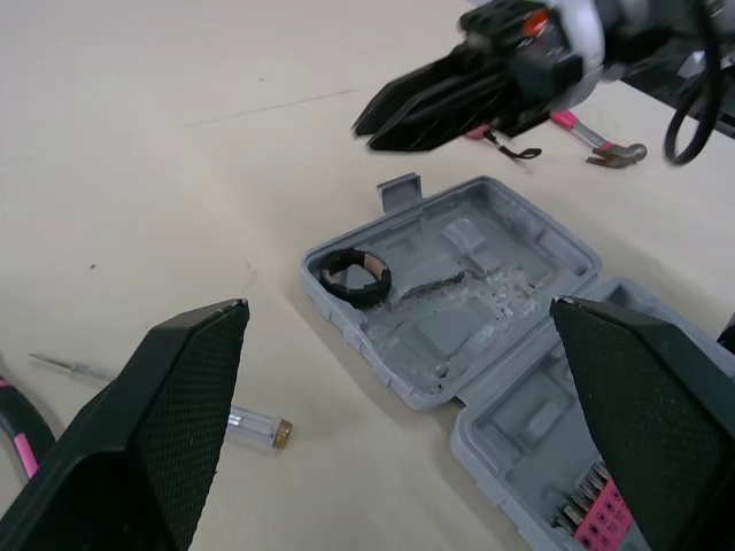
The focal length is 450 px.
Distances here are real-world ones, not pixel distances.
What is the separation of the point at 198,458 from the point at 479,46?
0.22m

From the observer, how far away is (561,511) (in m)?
0.21

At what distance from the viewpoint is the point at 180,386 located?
69 mm

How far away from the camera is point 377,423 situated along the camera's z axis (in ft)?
0.77

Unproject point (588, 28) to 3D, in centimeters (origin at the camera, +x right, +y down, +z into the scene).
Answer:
(10.5, -11.9, 21.3)

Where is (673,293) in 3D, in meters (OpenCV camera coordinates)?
(0.241, 0.012, 0.353)

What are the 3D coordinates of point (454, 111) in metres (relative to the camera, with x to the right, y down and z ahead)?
(0.042, -0.081, 0.220)

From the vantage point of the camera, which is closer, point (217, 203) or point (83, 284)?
point (83, 284)

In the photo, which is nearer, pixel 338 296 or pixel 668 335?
pixel 668 335

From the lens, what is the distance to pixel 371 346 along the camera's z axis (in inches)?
9.56

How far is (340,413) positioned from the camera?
23.4 cm

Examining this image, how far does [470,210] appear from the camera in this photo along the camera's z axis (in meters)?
0.36

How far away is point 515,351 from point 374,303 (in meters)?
0.09

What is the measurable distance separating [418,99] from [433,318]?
0.13 meters

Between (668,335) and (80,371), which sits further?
(80,371)

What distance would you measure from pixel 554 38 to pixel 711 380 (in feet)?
0.67

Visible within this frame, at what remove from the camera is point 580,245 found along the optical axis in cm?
33.7

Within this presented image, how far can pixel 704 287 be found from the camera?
0.37m

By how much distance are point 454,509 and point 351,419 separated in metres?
0.06

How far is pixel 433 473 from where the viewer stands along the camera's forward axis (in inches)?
8.74

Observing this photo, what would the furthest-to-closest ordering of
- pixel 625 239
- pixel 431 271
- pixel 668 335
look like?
pixel 625 239, pixel 431 271, pixel 668 335

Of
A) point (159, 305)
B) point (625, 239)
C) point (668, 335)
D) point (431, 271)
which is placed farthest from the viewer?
point (625, 239)

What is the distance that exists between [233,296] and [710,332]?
339mm
